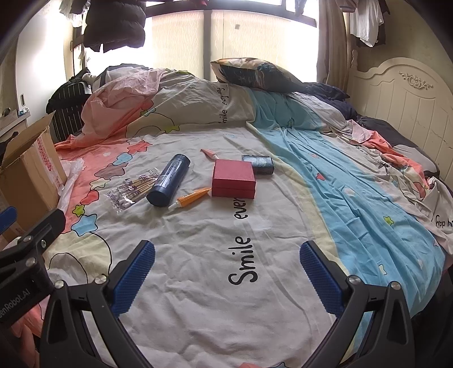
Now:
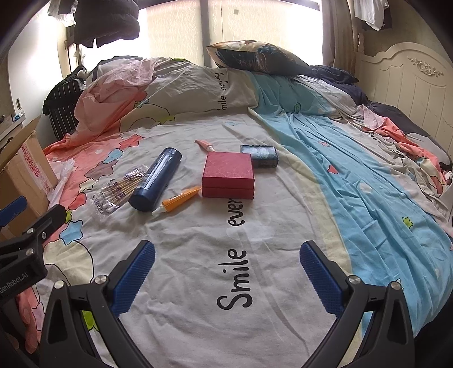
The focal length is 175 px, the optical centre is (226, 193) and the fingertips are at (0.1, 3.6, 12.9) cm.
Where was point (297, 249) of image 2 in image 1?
[291, 237]
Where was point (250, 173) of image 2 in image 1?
[252, 177]
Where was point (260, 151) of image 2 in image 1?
[259, 160]
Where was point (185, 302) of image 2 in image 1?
[202, 279]
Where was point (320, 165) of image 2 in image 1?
[309, 173]
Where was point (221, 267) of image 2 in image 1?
[230, 250]
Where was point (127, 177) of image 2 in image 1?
[141, 177]
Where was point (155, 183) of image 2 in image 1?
[170, 182]
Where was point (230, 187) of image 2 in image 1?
[235, 188]
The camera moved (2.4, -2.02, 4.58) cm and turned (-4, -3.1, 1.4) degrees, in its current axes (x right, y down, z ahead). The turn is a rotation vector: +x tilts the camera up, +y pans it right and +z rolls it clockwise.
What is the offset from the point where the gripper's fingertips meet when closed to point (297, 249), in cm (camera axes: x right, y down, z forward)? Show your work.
Same point in image 1: (291, 237)
Lens distortion: small
Corrected for the turn = (291, 237) rotated by (4, 3.1, -1.4) degrees = (302, 223)
Disparity in y = 223 - 249 = -26 px
Pixels from centre = 223 - 193 = 30 px
Depth = (focal length * move down - pixels from centre * move ahead) / disparity = (175 * (-2.02) - 30 * 4.58) / (-26) = (-353.5 - 137.4) / (-26) = -490.9 / (-26) = 18.9 cm
Right of the camera ≈ 8.4 cm
Down from the camera ≈ 6.7 cm
Offset = (right, down, depth) - fingertips = (8.4, 6.7, 18.9) - (0.1, 3.6, 12.9) = (8.3, 3.1, 6.0) cm
Between the fingers? no
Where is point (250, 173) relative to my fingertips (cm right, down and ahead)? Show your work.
Same point in image 1: (252, 177)
Lens distortion: small
Corrected for the turn = (252, 177) rotated by (4, 3.1, -1.4) degrees = (261, 164)
Disparity in x = 261 - 250 = 11 px
Pixels from centre = 261 - 226 = 35 px
Depth = (focal length * move right - pixels from centre * move ahead) / disparity = (175 * 2.4 - 35 * 4.58) / 11 = (420 - 160.3) / 11 = 259.7 / 11 = 23.6 cm
Right of the camera = (x - centre x) * depth / focal length = (250 - 226) * 23.6 / 175 = 3.2 cm
Down from the camera = (y - centre y) * depth / focal length = (173 - 193) * 23.6 / 175 = -2.7 cm
Offset = (right, down, depth) - fingertips = (3.2, -2.7, 23.6) - (0.1, 3.6, 12.9) = (3.1, -6.3, 10.7) cm
Between the fingers? no
